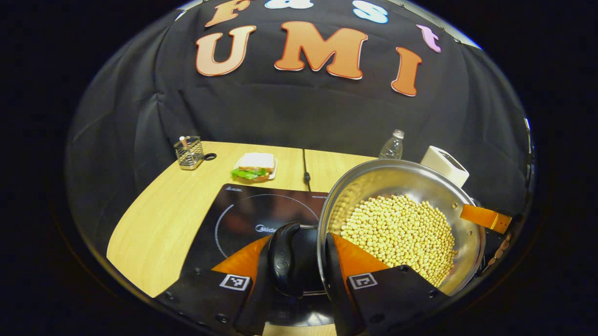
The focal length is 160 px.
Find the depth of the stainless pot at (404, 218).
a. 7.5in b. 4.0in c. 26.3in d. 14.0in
a. 7.5in
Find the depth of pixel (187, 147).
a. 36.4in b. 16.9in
b. 16.9in
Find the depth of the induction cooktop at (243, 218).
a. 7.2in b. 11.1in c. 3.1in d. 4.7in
b. 11.1in
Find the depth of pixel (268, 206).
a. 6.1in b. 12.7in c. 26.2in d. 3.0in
b. 12.7in
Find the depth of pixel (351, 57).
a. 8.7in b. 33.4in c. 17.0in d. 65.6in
c. 17.0in
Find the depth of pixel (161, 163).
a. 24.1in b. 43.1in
a. 24.1in
